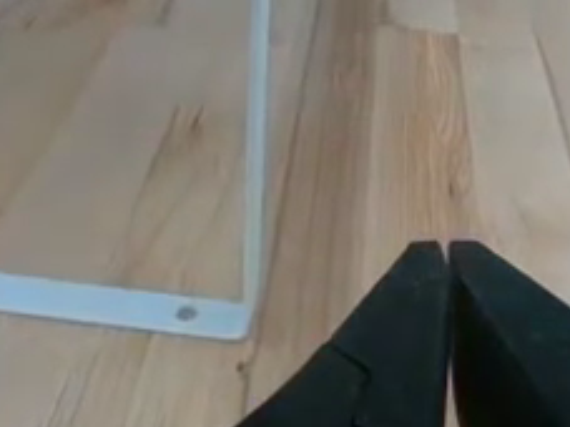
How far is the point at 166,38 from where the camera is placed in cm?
41.2

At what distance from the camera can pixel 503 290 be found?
8.7 centimetres

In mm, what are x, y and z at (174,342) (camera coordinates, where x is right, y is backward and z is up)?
(-34, -266, -40)

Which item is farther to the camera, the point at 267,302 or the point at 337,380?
the point at 267,302

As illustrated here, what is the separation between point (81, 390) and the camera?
252 millimetres

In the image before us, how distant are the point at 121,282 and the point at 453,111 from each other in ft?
0.570

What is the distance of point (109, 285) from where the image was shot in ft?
0.936

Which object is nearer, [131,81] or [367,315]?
[367,315]

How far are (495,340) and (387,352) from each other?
1.2cm

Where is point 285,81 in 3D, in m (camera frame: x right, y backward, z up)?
(0.001, -0.386, 0.063)

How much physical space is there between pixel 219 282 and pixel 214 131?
88mm

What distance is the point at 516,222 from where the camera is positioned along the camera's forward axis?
31.4cm

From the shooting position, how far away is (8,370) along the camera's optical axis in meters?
0.257

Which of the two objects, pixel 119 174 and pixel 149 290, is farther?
pixel 119 174

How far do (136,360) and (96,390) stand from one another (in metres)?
0.015

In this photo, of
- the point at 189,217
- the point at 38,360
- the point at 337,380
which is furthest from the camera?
the point at 189,217

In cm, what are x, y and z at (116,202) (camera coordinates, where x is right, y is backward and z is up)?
(-6.2, -31.6, 0.5)

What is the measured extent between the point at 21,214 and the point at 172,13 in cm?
16.7

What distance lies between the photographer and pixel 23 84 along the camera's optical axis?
1.234 feet

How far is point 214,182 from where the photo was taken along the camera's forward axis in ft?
1.074

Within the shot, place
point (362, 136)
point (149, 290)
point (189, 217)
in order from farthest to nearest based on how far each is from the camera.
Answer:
point (362, 136), point (189, 217), point (149, 290)

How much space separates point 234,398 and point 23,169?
13.7 centimetres

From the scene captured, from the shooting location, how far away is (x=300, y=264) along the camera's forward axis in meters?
0.294
